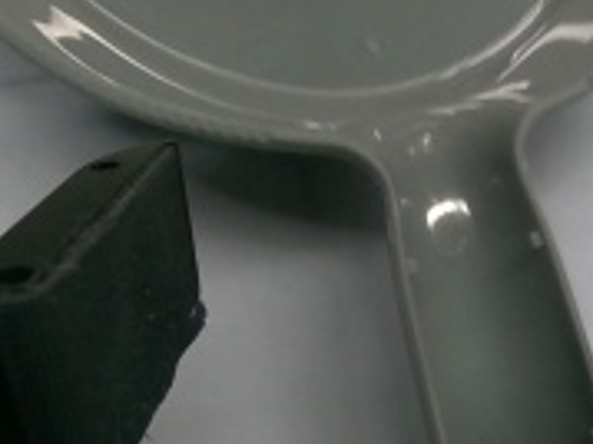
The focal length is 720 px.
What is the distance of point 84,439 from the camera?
0.076 metres

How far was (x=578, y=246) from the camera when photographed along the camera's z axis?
153mm

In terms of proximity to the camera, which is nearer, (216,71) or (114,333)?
(114,333)

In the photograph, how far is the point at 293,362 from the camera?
0.144m

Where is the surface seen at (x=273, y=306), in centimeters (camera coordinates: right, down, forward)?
(-0.4, 1.7, 14.7)

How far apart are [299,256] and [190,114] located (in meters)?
0.035

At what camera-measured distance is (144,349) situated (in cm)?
8.9

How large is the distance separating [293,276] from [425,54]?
2.33 inches

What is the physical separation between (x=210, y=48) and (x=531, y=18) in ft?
0.244

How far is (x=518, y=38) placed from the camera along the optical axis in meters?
0.164

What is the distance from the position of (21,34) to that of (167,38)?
0.089ft

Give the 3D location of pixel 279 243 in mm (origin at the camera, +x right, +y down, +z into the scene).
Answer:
(-3, 5, 151)

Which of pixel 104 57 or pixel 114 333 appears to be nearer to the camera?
pixel 114 333

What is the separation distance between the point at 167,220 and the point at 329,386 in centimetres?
6.2

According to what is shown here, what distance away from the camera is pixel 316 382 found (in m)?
0.143

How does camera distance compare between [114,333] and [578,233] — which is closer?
[114,333]

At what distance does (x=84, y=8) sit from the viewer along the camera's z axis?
161mm

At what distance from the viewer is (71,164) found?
15.4cm

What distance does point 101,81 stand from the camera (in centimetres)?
14.8

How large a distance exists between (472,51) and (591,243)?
52mm

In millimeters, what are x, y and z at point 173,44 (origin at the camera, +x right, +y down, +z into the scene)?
(-25, -37, 161)
